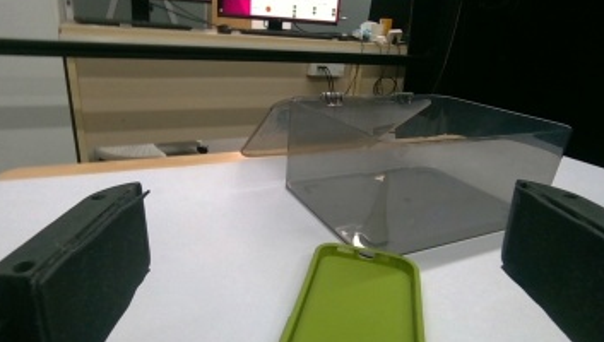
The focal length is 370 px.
Work out how far the spot at (211, 274) is from the camera's viewpoint. Use m. Just the number. Answer: 0.3
Depth to the spot at (144, 64), please. Use m. Just the number. Answer: 1.3
Checking: how far is the spot at (183, 141) from my camera right now? Use m. Just the number. Answer: 1.5
Which is more close to camera, the spot at (534, 250) or the spot at (336, 36)? Answer: spot at (534, 250)
Would you say the spot at (411, 229) sits under 0.1 metres away from the camera? Answer yes or no. Answer: no
